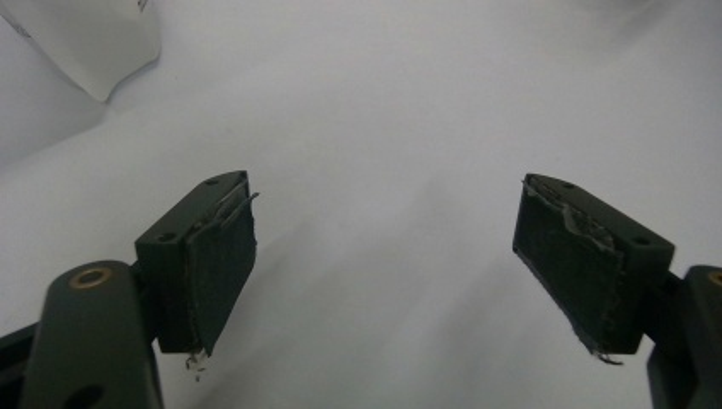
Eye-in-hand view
> How far from pixel (649, 79) is pixel (26, 99) (meters)?
approximately 0.296 m
> How far from pixel (130, 210) is pixel (194, 389) (meters)?
approximately 0.062 m
> How far from pixel (79, 261) is pixel (372, 384) (meters)?
approximately 0.097 m
> Can you tell me whether pixel (194, 389) or pixel (649, 79) is closer to the camera?
pixel (194, 389)
> At what distance from the camera does pixel (372, 384) appear (meters)?
approximately 0.109 m
> please estimate depth for pixel (26, 99)
I need it in meters.
approximately 0.137 m
